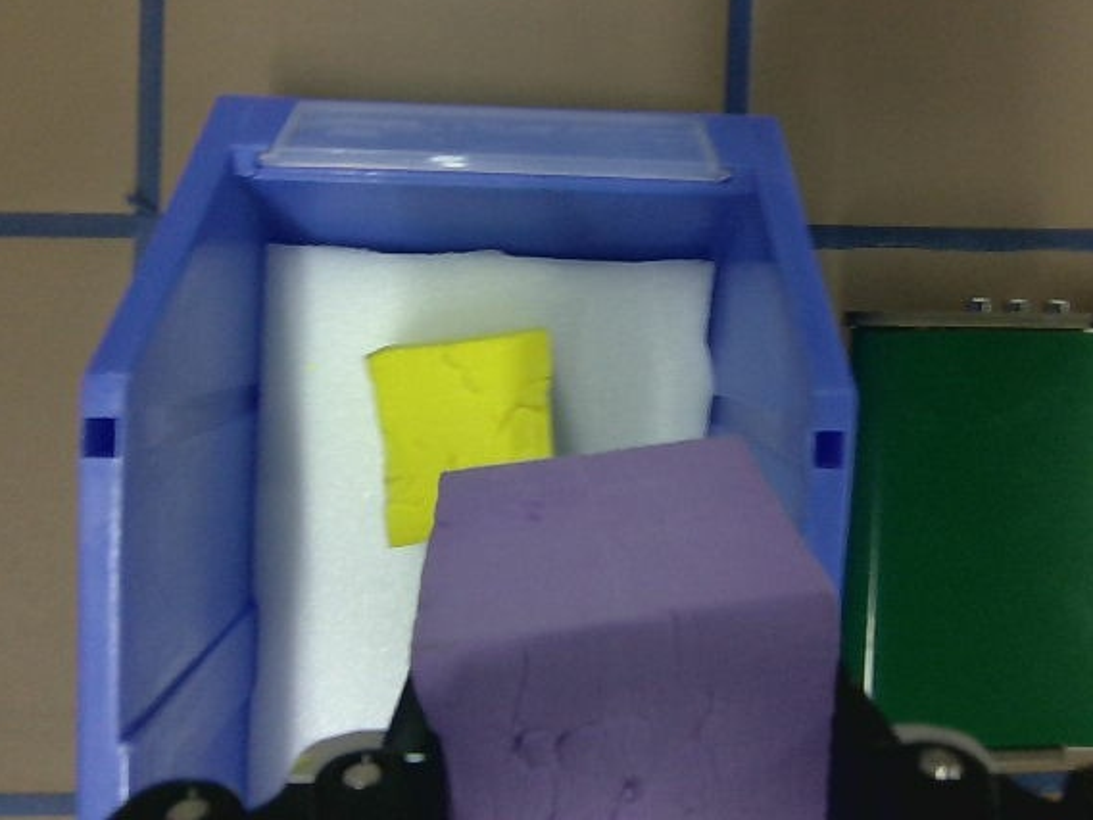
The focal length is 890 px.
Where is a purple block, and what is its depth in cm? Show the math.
Pixel: (629, 628)
Edge pixels: (415, 628), (836, 628)
Span in pixels = 836 − 415 = 421 px
Real span ≈ 5.8 cm
Depth = focal length × real span / span in pixels = 890 × 5.8 / 421 = 12.3 cm
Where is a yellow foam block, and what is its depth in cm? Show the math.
Pixel: (465, 402)
Edge pixels: (384, 447), (552, 427)
Span in pixels = √((552 − 384)² + (447 − 427)²) = 169 px
Real span ≈ 6.0 cm
Depth = focal length × real span / span in pixels = 890 × 6.0 / 169 = 31.6 cm
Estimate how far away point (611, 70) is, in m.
0.364
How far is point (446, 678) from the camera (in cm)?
11.8
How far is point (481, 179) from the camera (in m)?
0.296
